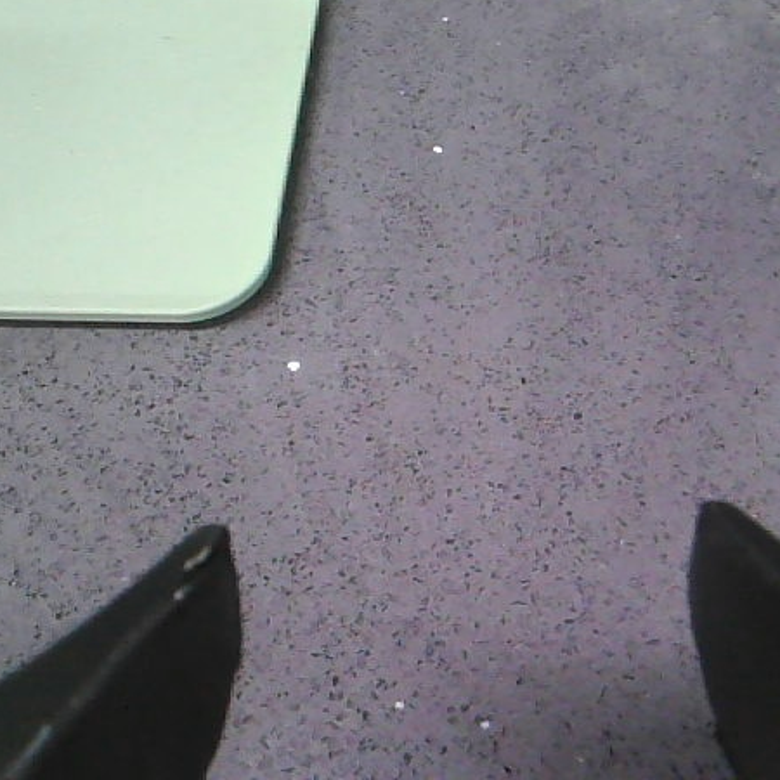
| the light-green tray at x=104, y=99 left or right of hand | Left |
| wrist image vertical delta from the gripper axis to the light-green tray at x=104, y=99 | 3cm up |
| the light-green tray at x=104, y=99 camera range | 45cm |
